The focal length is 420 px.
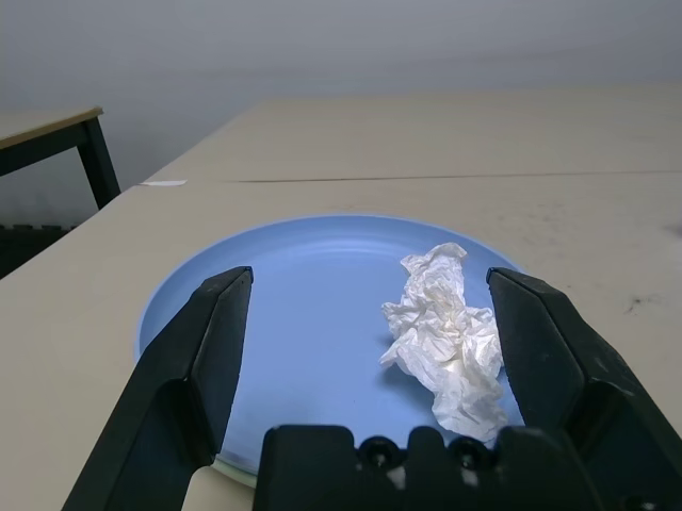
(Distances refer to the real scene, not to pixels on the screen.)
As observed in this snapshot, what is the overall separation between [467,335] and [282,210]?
26.3 cm

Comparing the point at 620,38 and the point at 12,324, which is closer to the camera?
the point at 12,324

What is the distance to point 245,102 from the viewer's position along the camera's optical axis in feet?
4.49

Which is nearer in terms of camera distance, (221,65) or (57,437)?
(57,437)

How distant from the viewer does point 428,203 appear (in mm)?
390

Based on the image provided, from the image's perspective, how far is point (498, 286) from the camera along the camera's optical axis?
0.11m

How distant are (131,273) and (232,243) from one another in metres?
0.09

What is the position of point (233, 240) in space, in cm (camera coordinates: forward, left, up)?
(26.8, 6.8, 0.9)

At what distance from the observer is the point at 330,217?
0.972ft

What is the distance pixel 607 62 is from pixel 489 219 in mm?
1104

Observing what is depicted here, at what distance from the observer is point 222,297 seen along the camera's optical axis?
0.322 ft

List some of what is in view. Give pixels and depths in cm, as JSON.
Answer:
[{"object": "tissue", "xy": [448, 341], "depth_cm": 16.6}]

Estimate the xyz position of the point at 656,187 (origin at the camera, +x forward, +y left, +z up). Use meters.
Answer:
(0.391, -0.297, 0.062)

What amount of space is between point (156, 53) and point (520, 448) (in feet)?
5.11

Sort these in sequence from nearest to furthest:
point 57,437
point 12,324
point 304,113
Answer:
point 57,437 → point 12,324 → point 304,113

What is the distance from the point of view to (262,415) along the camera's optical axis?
171mm

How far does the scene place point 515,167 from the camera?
0.47 meters

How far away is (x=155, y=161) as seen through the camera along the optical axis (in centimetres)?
155.5
